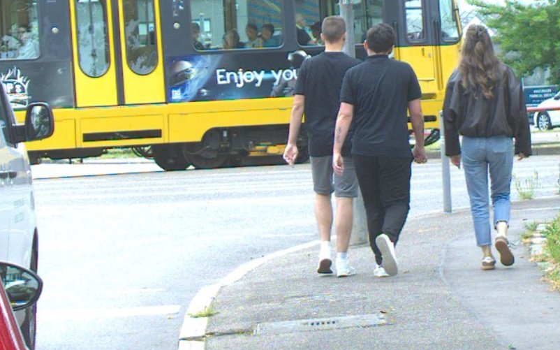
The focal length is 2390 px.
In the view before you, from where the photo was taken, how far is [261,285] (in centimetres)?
1709

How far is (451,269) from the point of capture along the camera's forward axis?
16921mm

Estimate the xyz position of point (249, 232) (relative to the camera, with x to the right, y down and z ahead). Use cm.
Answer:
(-29, 56, 2296)

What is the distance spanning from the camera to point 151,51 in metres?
35.7

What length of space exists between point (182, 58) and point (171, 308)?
1959cm

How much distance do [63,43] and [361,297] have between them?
20590 millimetres

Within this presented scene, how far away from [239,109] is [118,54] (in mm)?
2051

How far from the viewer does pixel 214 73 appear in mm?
36038

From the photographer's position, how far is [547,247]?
17.8m

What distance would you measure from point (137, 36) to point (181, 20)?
1829 millimetres

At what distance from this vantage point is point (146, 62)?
117 feet

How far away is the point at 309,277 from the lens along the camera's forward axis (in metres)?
17.6

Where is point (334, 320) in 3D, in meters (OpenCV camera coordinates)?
(0.32, 0.84, 13.95)

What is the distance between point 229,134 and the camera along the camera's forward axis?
3643cm

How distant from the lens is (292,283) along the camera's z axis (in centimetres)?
1712

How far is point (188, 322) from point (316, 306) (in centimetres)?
123

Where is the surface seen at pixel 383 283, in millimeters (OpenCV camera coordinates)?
(704, 732, 16245)

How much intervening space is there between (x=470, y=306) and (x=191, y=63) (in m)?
21.8
